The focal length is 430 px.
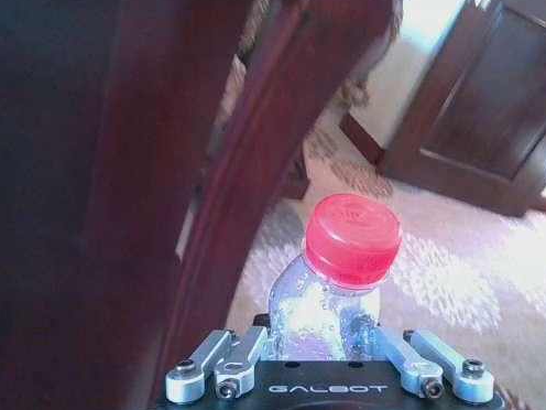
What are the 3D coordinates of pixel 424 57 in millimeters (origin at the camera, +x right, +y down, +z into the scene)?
(644, -625, 1825)

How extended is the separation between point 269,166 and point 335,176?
54.53 inches

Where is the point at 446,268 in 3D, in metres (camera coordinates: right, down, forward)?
(0.599, 0.219, 1.451)

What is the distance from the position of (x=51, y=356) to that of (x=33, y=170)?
30.8 cm

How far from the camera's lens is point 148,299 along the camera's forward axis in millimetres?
808

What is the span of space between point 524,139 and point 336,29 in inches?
76.49

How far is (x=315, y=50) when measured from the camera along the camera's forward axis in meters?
0.327

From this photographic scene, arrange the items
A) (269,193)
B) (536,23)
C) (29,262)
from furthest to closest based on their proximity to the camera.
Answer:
(536,23) > (29,262) > (269,193)

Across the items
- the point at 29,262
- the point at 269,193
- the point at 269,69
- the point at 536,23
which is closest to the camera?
the point at 269,69

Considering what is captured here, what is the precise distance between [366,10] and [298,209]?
1.149m

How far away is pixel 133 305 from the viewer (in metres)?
0.785

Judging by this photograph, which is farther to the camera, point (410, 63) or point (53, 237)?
point (410, 63)

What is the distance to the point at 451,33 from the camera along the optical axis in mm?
1676

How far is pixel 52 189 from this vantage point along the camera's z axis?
0.767 m

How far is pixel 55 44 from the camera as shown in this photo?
622 mm

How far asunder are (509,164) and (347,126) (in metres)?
0.820

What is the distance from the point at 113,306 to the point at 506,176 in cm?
190.1

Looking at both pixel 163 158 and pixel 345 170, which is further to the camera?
pixel 345 170

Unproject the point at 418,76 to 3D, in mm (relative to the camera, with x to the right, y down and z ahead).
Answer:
(622, -546, 1827)

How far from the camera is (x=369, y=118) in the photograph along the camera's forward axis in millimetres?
2140

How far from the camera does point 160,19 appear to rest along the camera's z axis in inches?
25.54

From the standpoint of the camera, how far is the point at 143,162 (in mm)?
777

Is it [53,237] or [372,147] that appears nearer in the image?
[53,237]
